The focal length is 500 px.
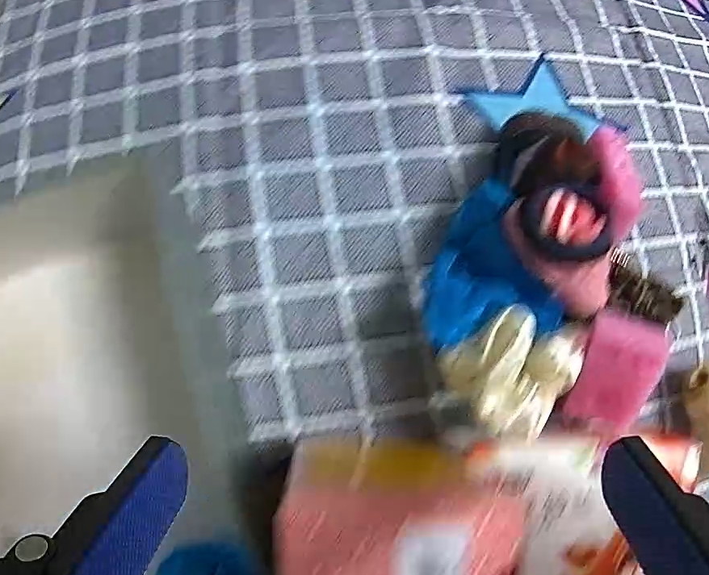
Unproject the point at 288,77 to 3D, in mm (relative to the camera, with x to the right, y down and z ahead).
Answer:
(-43, -132, 291)

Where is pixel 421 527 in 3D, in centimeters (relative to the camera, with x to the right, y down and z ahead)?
(1.8, 6.9, 12.9)

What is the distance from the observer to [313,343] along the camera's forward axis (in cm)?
27.7

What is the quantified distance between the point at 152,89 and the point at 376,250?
18.0 centimetres

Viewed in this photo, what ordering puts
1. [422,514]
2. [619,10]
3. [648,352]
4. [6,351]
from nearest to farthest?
[422,514]
[648,352]
[6,351]
[619,10]

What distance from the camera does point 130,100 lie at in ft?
0.931

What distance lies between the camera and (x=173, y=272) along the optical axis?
275 millimetres

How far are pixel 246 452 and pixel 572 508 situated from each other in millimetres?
180

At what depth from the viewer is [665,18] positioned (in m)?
0.315

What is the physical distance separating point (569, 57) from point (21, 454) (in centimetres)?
46.4

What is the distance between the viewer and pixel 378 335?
0.280m

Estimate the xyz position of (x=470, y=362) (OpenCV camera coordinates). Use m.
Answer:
(0.056, 0.037, 0.235)

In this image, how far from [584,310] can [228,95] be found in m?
0.244

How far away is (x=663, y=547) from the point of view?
70mm

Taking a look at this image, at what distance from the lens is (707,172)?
0.994 feet

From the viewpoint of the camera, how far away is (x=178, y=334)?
273 millimetres

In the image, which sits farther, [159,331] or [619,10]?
[619,10]

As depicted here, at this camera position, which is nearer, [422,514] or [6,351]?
[422,514]

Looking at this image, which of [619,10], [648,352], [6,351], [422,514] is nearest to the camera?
[422,514]

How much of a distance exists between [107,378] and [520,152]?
0.274 meters

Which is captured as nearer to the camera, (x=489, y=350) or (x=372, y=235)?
(x=489, y=350)

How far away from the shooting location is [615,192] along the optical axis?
23.7cm

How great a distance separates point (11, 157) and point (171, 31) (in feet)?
0.460
